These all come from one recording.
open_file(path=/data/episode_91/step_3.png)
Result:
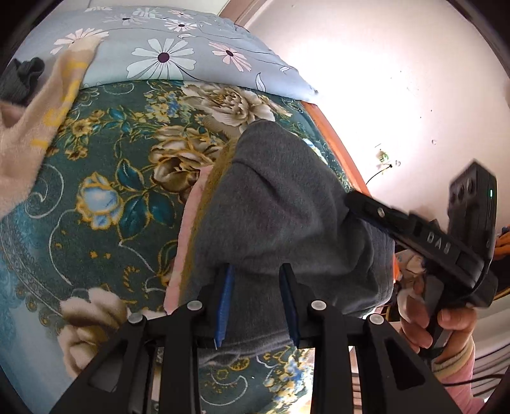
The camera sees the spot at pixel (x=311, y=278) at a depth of 0.144 m.
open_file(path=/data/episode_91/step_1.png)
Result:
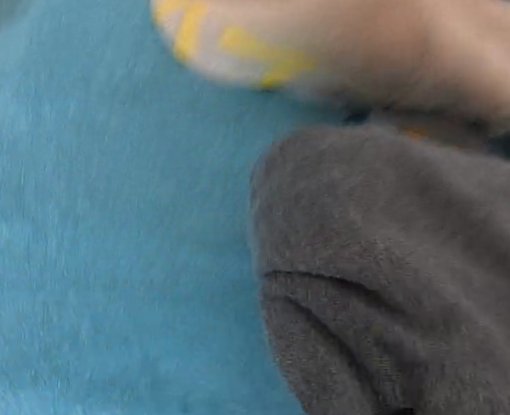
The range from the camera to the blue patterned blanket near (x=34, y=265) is 0.187 m.
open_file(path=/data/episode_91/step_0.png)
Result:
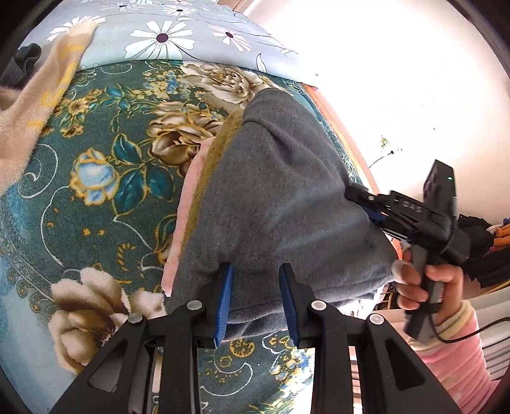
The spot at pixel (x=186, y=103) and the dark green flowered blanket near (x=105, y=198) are 0.226 m apart.
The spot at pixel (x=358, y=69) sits 1.001 m from the camera.
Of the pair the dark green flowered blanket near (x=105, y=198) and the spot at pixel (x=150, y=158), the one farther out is the spot at pixel (x=150, y=158).
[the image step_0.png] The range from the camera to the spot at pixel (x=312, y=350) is 0.278 m.
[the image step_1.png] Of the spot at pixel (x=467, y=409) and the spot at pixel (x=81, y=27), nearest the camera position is the spot at pixel (x=467, y=409).
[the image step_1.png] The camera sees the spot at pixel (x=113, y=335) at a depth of 0.180 m.
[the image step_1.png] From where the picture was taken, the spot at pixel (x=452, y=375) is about 0.111 m away.
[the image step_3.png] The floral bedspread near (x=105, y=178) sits 0.218 m from the camera.
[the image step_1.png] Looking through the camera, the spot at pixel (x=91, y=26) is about 0.260 m away.
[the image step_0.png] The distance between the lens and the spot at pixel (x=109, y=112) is 0.212 m.
